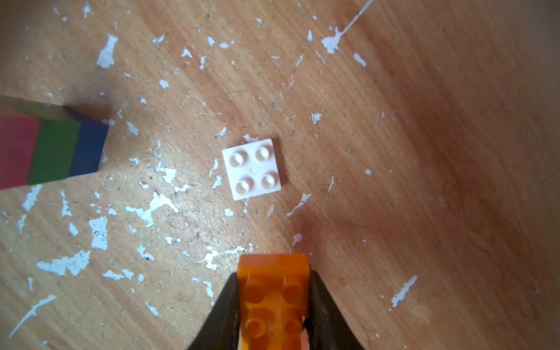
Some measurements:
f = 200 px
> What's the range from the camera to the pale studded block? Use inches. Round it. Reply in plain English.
The pale studded block has a depth from the camera of 5 inches.
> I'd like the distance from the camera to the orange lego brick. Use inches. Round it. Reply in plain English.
Seen from the camera, the orange lego brick lies at a depth of 3 inches.
